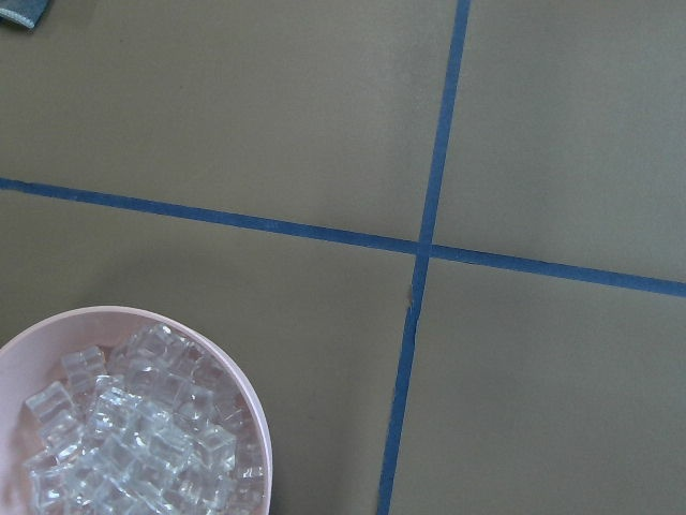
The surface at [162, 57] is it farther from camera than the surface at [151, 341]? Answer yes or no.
Yes
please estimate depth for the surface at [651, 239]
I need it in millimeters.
About 368 mm
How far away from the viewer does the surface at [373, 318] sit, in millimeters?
About 380 mm
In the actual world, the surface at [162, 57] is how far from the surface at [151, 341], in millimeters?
About 244 mm
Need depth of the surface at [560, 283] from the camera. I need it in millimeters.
About 371 mm
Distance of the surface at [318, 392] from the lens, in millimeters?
About 378 mm
